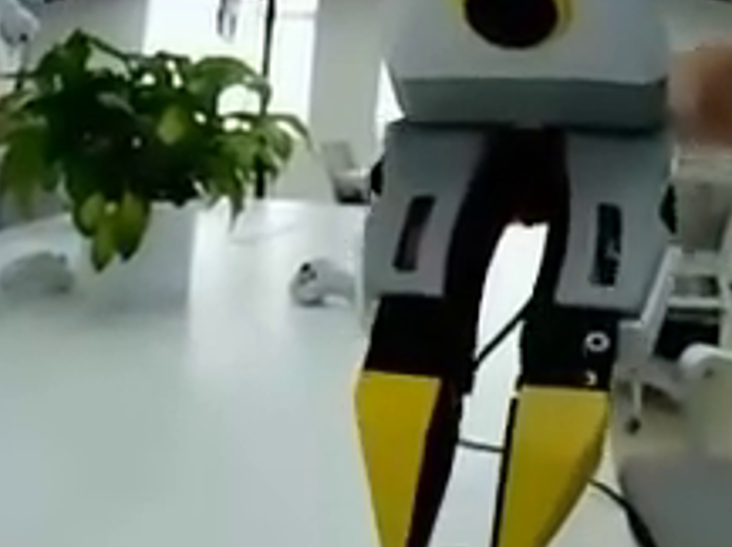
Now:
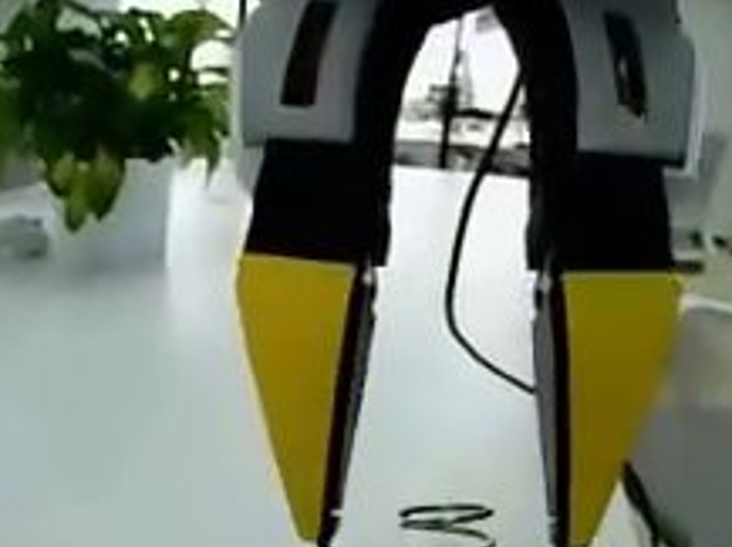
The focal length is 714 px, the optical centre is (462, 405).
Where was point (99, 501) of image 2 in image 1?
[125, 540]
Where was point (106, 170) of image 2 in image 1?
[133, 212]
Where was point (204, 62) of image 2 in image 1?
[229, 107]
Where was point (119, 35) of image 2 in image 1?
[147, 78]
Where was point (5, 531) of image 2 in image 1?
out of view
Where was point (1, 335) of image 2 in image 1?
[28, 370]
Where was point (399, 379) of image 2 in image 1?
hidden
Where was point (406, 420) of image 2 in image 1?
hidden
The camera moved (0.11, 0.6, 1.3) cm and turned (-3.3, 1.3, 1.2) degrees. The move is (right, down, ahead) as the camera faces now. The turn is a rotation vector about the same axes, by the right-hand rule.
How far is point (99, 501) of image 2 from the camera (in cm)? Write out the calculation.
Match in image 1: (125, 540)
Lens distortion: too large to triangulate
Depth by eye ≈ 33.8 cm
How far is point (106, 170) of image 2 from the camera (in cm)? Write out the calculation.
Match in image 1: (133, 212)
Lens distortion: too large to triangulate
Depth by eye ≈ 66.0 cm
